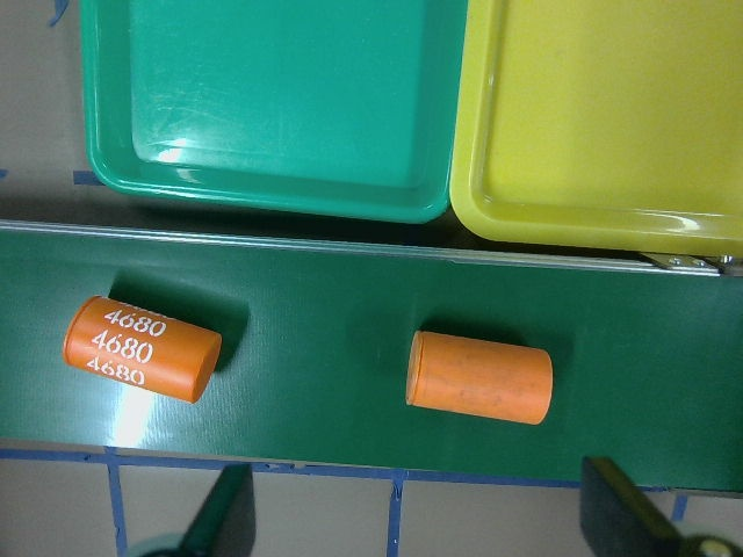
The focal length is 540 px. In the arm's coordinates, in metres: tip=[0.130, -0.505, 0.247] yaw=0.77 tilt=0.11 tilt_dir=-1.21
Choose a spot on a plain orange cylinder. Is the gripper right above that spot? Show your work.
Plain orange cylinder: pixel (457, 374)
Where the gripper would land: (406, 309)
Error right in the image ~ 0.029 m
Error up in the image ~ -0.033 m
Image right, in the arm's axes = (cos(yaw), sin(yaw)) = (cos(0.77), sin(0.77)) = (0.718, 0.696)
Image up, in the arm's axes = (-sin(yaw), cos(yaw)) = (-0.696, 0.718)
Move = error right * image right + error up * image up = 0.029 * (0.718, 0.696) + (-0.033) * (-0.696, 0.718) = (0.044, -0.004) m
Target = tip + move = (0.130, -0.505) + (0.044, -0.004) = (0.174, -0.509) m
Length of the move = sqrt(0.044**2 + (-0.004)**2) = 0.044 m
Lined up (within 0.02 m)? 0.044 >= 0.02, so no
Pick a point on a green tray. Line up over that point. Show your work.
Green tray: pixel (305, 107)
Where the gripper would land: (406, 309)
Error right in the image ~ -0.067 m
Error up in the image ~ 0.128 m
Image right, in the arm's axes = (cos(yaw), sin(yaw)) = (cos(0.77), sin(0.77)) = (0.718, 0.696)
Image up, in the arm's axes = (-sin(yaw), cos(yaw)) = (-0.696, 0.718)
Move = error right * image right + error up * image up = -0.067 * (0.718, 0.696) + 0.128 * (-0.696, 0.718) = (-0.137, 0.045) m
Target = tip + move = (0.130, -0.505) + (-0.137, 0.045) = (-0.007, -0.460) m
Length of the move = sqrt((-0.137)**2 + 0.045**2) = 0.144 m
Already lined up (within 0.02 m)? 0.144 >= 0.02, so no
